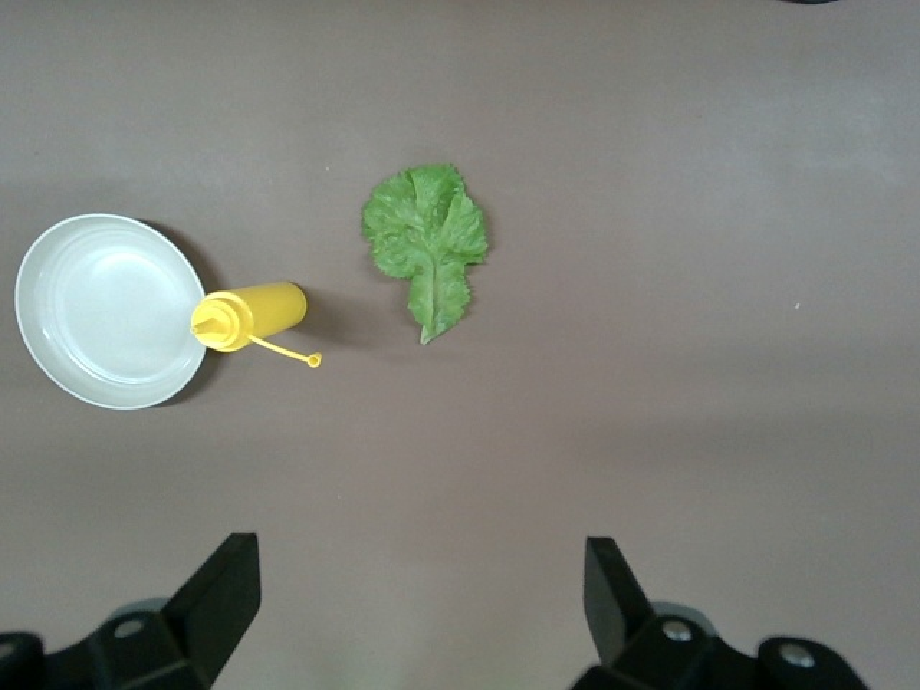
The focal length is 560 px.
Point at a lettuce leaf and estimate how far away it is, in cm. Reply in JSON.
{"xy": [427, 242], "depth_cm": 53.6}
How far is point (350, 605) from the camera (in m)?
0.636
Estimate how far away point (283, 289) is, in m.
0.527
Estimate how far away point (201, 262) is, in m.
0.565
